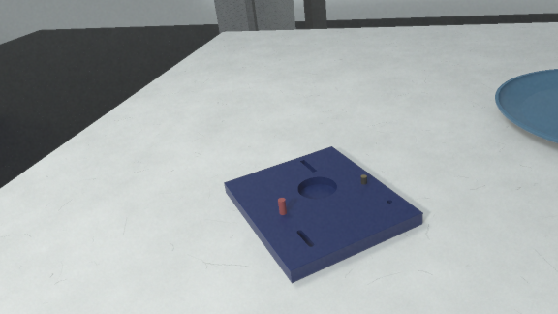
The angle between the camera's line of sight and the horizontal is 29°.
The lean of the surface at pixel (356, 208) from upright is 90°.
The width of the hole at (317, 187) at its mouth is 35 mm.
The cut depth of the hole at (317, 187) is 8 mm.
